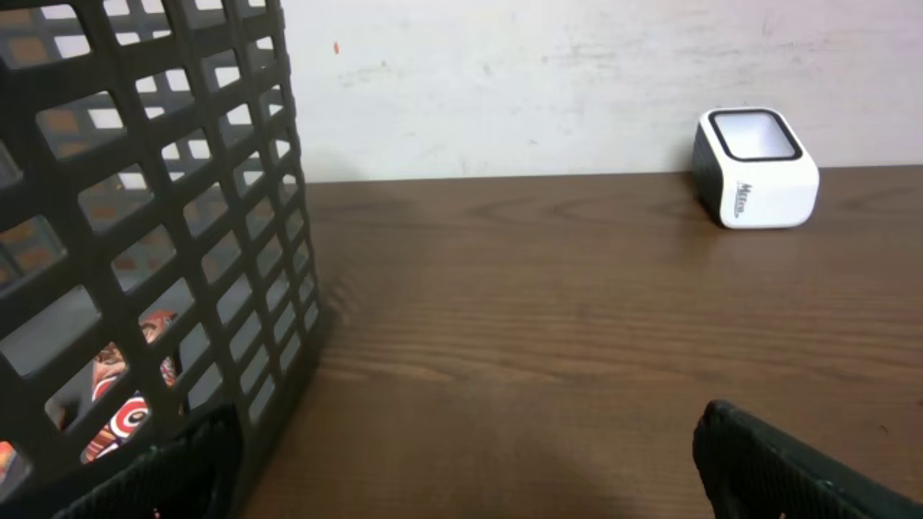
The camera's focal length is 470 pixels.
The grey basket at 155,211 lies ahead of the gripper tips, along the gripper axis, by 7.9 cm.
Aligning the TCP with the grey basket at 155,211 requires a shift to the left.
